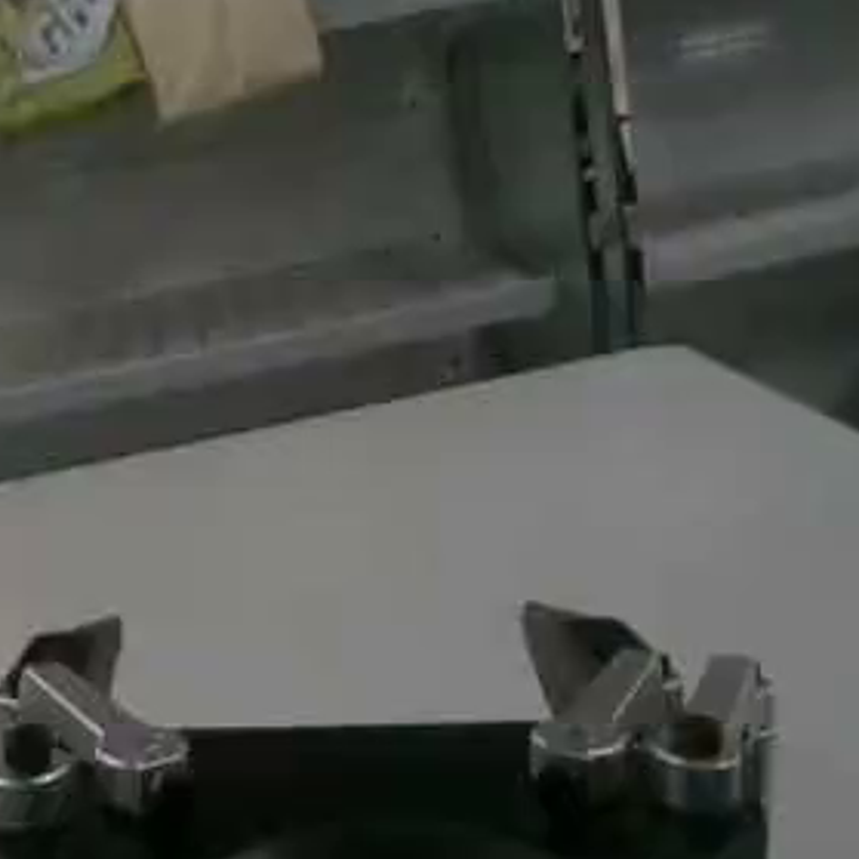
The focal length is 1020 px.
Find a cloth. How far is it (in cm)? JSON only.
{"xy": [220, 16], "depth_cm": 110.2}
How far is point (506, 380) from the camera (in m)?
0.665
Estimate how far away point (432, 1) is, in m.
1.139
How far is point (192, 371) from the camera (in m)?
1.193
